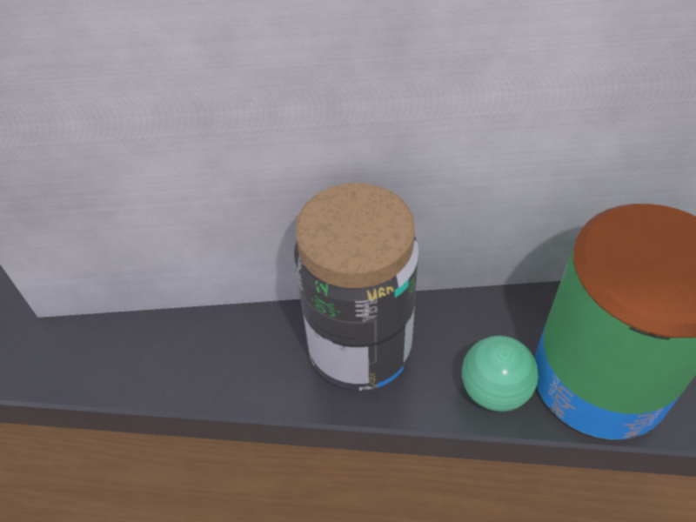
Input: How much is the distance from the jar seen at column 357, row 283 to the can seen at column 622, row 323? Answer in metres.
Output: 0.113 meters
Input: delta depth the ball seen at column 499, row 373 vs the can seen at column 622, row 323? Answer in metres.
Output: 0.063 meters
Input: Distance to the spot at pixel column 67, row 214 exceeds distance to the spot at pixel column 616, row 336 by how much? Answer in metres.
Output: 0.061 meters
